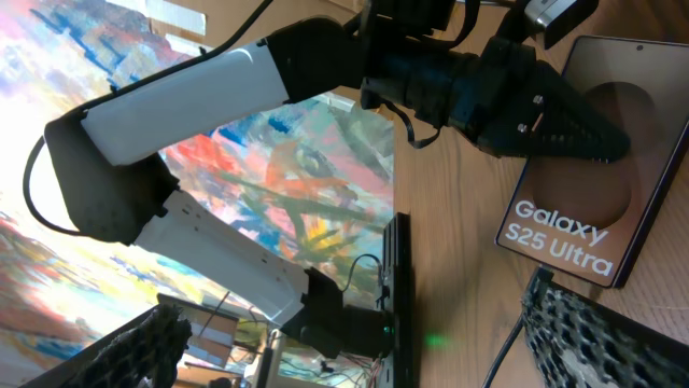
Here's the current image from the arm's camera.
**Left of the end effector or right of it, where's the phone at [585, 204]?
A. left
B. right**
B

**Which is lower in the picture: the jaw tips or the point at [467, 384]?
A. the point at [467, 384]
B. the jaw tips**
A

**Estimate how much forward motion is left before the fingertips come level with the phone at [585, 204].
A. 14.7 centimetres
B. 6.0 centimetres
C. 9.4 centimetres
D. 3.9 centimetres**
A

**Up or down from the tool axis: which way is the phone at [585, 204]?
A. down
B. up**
A

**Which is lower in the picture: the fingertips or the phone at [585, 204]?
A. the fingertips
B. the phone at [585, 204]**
A

